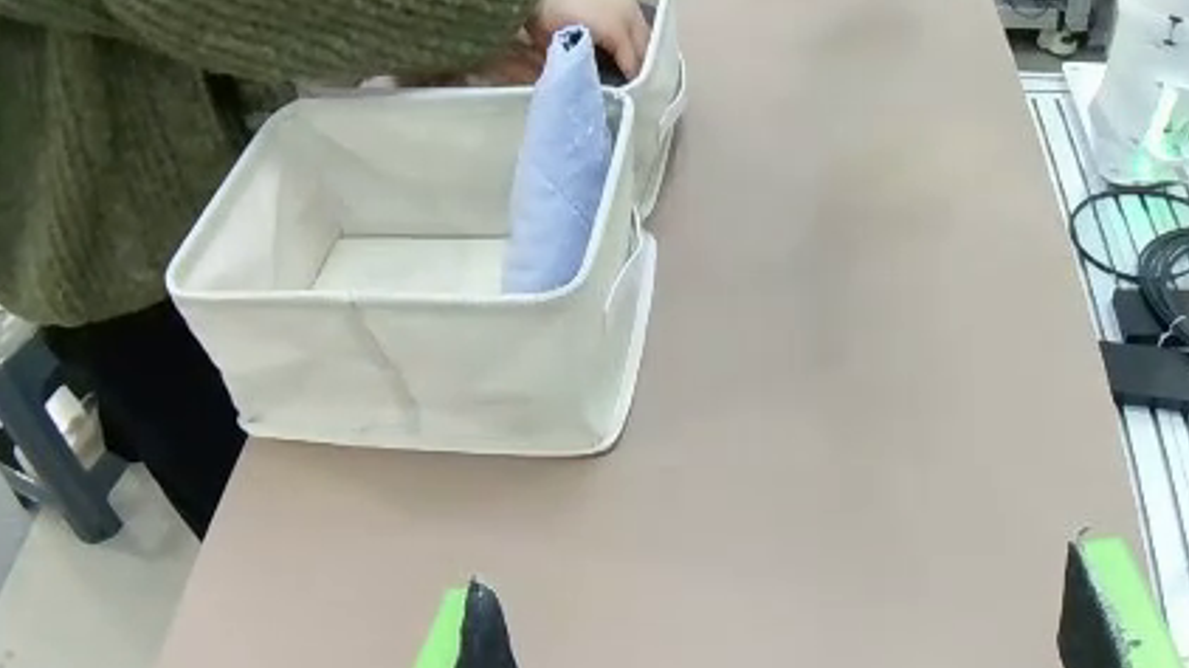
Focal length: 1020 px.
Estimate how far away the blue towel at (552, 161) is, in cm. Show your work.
Real span ≈ 5.9 cm
Edges: (518, 155), (607, 173)
Span in the image = √((607 - 518)² + (173 - 155)²) = 91 px
Distance = focal length · real span / span in the image = 1020 · 5.9 / 91 = 66.1 cm
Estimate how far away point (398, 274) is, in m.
0.782
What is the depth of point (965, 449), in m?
0.630
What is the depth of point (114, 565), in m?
1.619
